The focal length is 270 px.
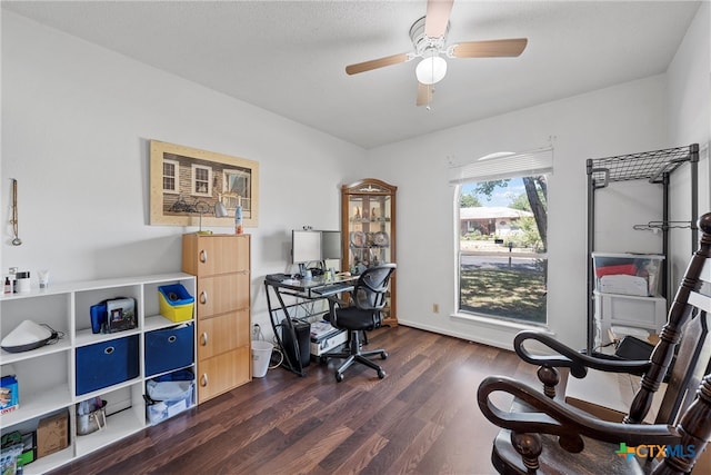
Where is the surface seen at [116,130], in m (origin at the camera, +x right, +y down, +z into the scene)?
(-1.72, -0.77, 1.97)

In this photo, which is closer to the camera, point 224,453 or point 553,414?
point 553,414

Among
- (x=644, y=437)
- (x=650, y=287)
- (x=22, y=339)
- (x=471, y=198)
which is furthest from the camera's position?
(x=471, y=198)

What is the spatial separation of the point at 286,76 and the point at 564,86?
239 cm

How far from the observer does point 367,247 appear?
3.90 meters

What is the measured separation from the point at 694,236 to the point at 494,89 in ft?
5.62

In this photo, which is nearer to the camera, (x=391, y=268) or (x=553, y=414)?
(x=553, y=414)

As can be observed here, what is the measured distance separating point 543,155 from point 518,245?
37.2 inches

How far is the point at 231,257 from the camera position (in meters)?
2.25

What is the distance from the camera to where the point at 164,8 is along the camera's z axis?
5.21 feet

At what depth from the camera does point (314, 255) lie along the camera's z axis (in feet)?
10.3

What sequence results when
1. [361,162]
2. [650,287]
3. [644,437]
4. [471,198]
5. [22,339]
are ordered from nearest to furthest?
[644,437], [22,339], [650,287], [471,198], [361,162]

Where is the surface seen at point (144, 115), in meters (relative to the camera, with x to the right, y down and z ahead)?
(-1.61, -0.94, 2.10)

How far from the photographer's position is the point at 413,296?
366 centimetres

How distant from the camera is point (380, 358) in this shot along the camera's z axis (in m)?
2.75

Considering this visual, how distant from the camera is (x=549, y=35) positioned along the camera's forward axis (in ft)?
5.80

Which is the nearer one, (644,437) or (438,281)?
(644,437)

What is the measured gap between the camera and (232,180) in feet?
8.57

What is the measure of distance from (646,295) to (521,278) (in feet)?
3.55

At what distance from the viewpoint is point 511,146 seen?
289cm

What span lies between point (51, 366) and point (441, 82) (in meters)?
3.44

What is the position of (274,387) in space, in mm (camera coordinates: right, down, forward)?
(-666, 1239, 2268)

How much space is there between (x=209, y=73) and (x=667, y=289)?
386 centimetres
